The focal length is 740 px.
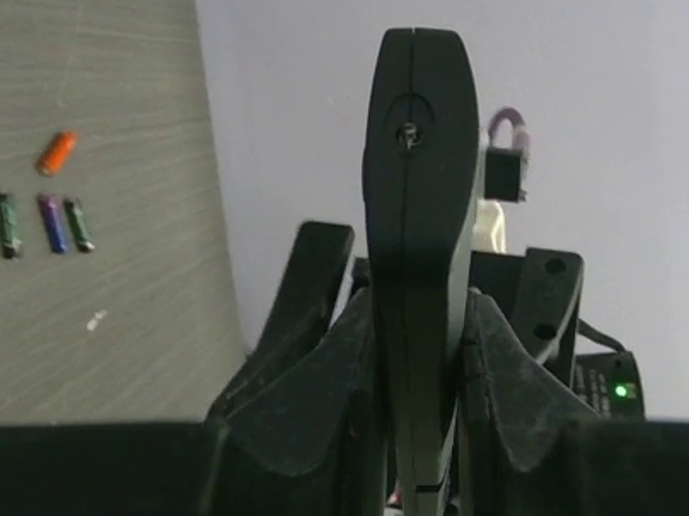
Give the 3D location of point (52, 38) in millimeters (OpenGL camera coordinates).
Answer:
(-214, 164, -563)

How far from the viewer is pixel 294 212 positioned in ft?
2.845

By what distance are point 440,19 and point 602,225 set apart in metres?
0.294

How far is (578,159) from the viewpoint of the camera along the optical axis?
796mm

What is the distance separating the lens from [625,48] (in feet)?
2.486

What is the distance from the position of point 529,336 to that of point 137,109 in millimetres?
523

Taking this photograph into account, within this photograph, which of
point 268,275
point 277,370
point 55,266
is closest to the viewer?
point 277,370

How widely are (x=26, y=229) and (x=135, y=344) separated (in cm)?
16.7

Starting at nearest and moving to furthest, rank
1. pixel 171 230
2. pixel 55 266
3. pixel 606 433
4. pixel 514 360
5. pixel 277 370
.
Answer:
pixel 606 433, pixel 514 360, pixel 277 370, pixel 55 266, pixel 171 230

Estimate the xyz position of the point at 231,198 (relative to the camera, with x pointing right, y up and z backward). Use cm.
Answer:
(-12.8, 7.1, -87.6)

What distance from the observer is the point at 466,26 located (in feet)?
2.575

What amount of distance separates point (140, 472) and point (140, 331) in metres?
0.656

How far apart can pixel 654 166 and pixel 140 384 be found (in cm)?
56.9

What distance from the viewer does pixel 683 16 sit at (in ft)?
2.421

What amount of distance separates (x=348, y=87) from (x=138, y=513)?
81.7cm

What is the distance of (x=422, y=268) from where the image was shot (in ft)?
0.304

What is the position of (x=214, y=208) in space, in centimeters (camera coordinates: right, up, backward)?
(-14.1, 5.6, -83.7)

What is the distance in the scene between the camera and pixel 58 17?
57.4 cm

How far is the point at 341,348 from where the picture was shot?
0.110 meters

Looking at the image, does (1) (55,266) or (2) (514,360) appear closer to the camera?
(2) (514,360)

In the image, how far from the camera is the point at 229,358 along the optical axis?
854 millimetres

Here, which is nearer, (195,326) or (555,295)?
(555,295)

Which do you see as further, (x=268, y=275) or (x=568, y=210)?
(x=268, y=275)
